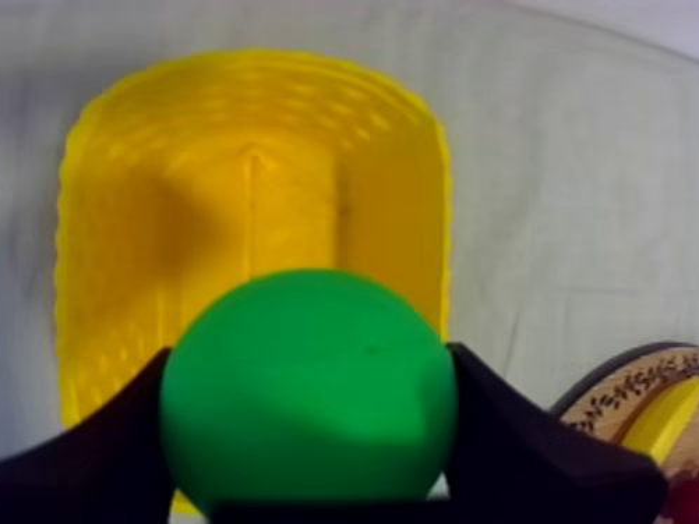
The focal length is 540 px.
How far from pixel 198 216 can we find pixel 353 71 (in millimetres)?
150

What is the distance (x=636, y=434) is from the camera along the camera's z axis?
1.246 feet

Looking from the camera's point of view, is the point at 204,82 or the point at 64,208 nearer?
the point at 64,208

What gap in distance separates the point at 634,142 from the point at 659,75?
0.262ft

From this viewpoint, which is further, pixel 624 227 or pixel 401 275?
pixel 624 227

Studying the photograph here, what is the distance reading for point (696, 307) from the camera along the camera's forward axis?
1.374 ft

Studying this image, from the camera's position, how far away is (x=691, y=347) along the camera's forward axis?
0.40 meters

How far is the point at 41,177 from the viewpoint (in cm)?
32.8

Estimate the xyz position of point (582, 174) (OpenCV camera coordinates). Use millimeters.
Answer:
(188, -69, 400)

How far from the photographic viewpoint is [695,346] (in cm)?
41.5

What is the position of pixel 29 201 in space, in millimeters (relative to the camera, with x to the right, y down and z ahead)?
(-222, -43, 327)

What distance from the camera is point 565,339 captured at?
396 millimetres

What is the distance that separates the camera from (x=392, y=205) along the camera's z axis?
31.2 centimetres

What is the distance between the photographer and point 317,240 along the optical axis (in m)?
0.36

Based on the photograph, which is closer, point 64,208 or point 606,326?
point 64,208

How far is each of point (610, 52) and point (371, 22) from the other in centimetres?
21.4

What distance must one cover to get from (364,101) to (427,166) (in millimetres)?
50

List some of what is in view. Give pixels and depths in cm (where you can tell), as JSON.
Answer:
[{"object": "round green pear", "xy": [309, 392]}, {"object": "yellow basket", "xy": [251, 181], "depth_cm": 34.9}]
